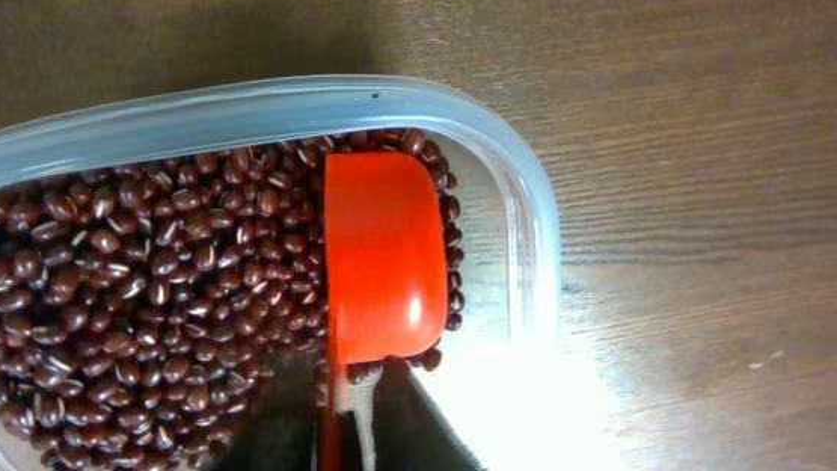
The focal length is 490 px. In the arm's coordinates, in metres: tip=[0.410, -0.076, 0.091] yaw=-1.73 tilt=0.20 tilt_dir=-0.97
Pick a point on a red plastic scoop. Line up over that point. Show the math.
Red plastic scoop: at (382, 219)
Where the gripper would land: (325, 266)
Offset right in the picture: about 0.013 m
Offset up in the picture: about 0.018 m
Picture right, in the arm's axes = (cos(yaw), sin(yaw)) = (cos(-1.73), sin(-1.73)) = (-0.159, -0.987)
Picture up, in the arm's axes = (-sin(yaw), cos(yaw)) = (0.987, -0.159)
Move = offset right * picture right + offset up * picture up = 0.013 * (-0.159, -0.987) + 0.018 * (0.987, -0.159) = (0.016, -0.016) m
New position = tip + move = (0.410, -0.076) + (0.016, -0.016) = (0.426, -0.092) m
Distance to move = sqrt(0.016^2 + (-0.016)^2) = 0.023 m
Lined up already (within 0.02 m)? 0.023 >= 0.02, so no
